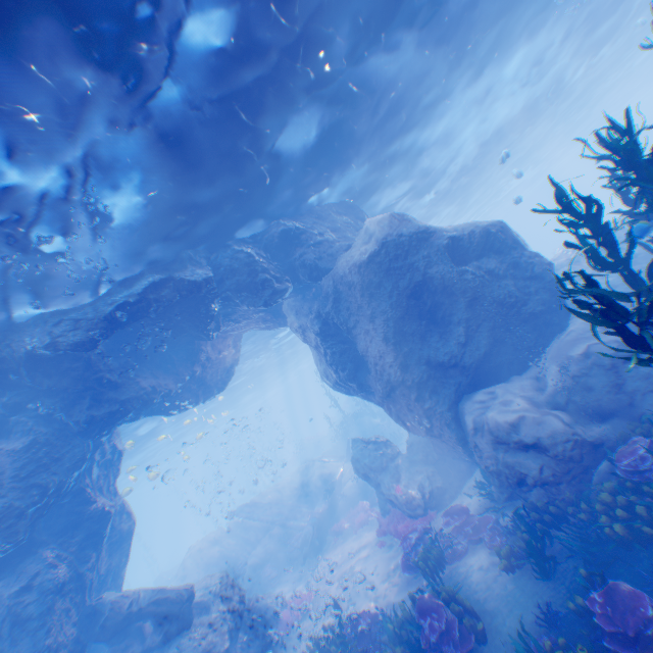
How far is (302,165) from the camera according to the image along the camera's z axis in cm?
1111

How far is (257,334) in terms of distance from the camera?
24.5 m

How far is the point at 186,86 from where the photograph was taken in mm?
6555

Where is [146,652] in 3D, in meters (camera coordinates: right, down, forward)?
(-5.63, 10.19, 10.20)

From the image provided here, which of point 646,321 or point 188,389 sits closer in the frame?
point 646,321

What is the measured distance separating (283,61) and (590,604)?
12404 mm

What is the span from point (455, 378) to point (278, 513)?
17.2 metres

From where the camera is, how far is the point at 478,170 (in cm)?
2634

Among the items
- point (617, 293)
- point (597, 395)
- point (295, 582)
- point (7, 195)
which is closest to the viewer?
point (617, 293)

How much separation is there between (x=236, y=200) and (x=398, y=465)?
41.1ft

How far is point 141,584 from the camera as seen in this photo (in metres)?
53.5

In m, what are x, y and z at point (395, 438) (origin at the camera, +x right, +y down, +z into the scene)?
(5.97, 9.68, 28.30)

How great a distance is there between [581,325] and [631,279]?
4600 mm

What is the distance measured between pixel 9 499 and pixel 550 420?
14.2 metres

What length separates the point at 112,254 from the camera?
8.96m

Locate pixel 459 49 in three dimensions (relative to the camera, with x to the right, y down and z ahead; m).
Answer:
(4.64, -9.65, 11.38)

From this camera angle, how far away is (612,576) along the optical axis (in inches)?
258

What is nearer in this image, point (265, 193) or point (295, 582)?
point (265, 193)

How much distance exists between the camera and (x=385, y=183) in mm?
16672

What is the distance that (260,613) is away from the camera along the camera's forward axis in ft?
42.9

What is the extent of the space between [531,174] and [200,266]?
175 feet

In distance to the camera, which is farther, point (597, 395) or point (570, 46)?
point (570, 46)

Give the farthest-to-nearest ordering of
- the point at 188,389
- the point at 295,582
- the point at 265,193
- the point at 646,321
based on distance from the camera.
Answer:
the point at 295,582 → the point at 188,389 → the point at 265,193 → the point at 646,321
